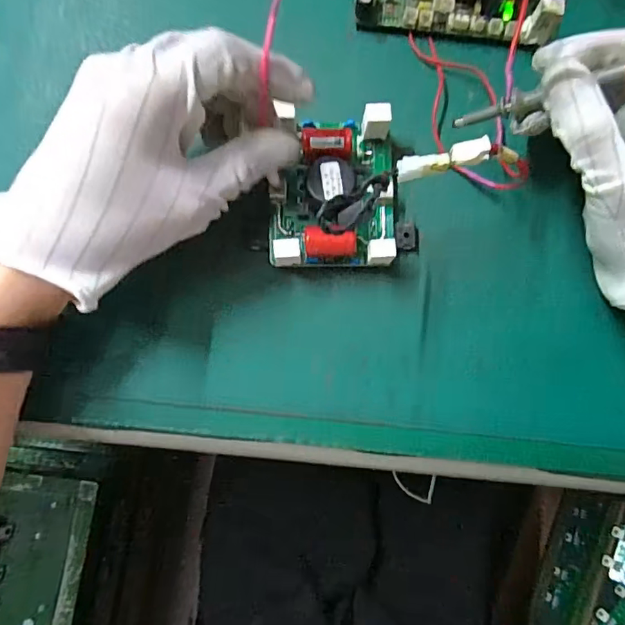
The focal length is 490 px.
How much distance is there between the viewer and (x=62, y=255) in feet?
0.715

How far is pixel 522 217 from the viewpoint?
0.979ft

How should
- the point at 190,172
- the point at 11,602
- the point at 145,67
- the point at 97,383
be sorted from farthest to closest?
the point at 11,602 → the point at 97,383 → the point at 190,172 → the point at 145,67

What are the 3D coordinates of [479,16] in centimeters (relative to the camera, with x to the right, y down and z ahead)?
(10.5, -18.2, 29.7)

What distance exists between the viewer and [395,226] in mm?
289

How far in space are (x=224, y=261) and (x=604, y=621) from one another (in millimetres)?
830

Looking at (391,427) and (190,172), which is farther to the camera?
(391,427)

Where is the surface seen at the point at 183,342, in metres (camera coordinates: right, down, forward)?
(-0.071, 0.018, 0.289)

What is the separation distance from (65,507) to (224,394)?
45.1cm

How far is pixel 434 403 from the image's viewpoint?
286 millimetres

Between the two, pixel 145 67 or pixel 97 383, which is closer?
pixel 145 67

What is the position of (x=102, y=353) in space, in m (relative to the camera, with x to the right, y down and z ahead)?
(-0.113, 0.023, 0.283)

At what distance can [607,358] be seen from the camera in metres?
0.282

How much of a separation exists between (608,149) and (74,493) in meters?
0.655

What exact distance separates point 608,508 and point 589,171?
742mm

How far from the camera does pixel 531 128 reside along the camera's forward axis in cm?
24.6

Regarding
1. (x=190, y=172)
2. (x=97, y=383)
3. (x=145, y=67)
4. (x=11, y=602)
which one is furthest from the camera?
(x=11, y=602)

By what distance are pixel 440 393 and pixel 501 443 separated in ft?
0.165

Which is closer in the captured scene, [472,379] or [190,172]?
[190,172]

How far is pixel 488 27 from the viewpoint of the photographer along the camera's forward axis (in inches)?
11.73

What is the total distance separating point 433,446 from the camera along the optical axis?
0.931 ft

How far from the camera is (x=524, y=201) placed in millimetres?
298

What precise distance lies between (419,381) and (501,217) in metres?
0.117
